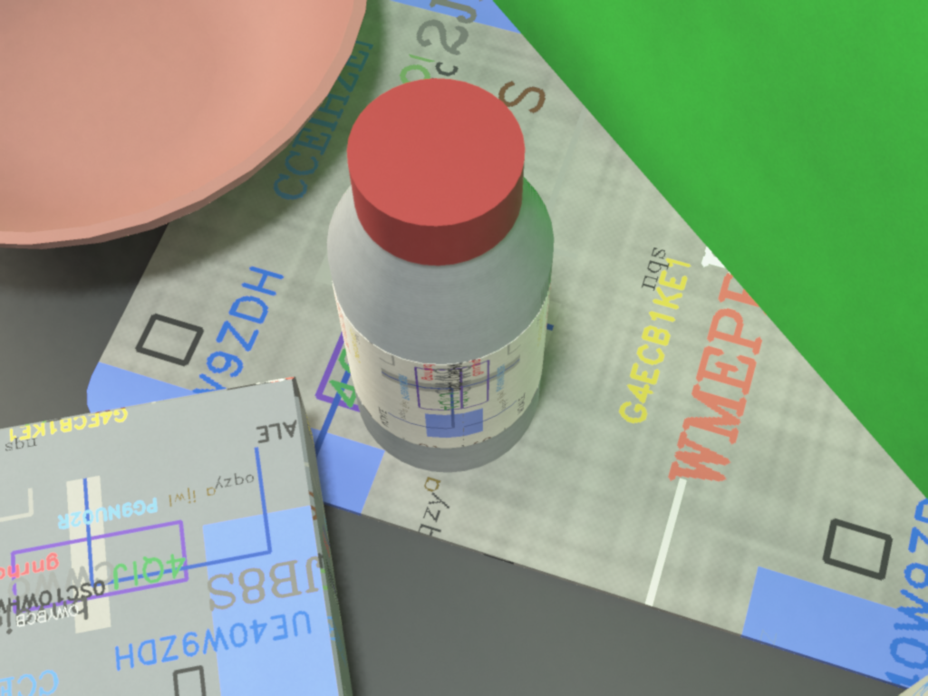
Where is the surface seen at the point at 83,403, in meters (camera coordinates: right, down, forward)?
(-0.089, 0.013, 0.305)

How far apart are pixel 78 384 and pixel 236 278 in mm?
45

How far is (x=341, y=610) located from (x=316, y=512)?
33mm

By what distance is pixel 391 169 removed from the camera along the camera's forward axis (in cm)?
21.7

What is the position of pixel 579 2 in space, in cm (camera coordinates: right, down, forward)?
(2.8, -8.3, 31.1)

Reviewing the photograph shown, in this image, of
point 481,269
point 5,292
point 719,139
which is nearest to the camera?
point 481,269

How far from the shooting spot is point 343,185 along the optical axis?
32.9cm

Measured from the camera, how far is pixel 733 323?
0.311 m

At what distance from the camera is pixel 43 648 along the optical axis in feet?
0.803

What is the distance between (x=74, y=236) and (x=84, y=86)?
3.03 inches

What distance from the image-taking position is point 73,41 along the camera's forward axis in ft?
1.134

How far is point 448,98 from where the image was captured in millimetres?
223

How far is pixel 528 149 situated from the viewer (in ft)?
1.095

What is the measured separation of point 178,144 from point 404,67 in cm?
6.3

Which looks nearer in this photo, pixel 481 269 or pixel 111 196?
pixel 481 269

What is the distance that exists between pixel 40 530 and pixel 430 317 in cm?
9.1

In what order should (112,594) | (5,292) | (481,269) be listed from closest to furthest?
(481,269) < (112,594) < (5,292)

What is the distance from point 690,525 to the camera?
0.289 m

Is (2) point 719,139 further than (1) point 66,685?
Yes

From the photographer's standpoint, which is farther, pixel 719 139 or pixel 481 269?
pixel 719 139

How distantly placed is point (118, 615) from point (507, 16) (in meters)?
0.192

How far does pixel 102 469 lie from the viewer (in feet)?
0.855

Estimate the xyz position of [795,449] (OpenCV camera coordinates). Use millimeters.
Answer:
(76, 23, 296)
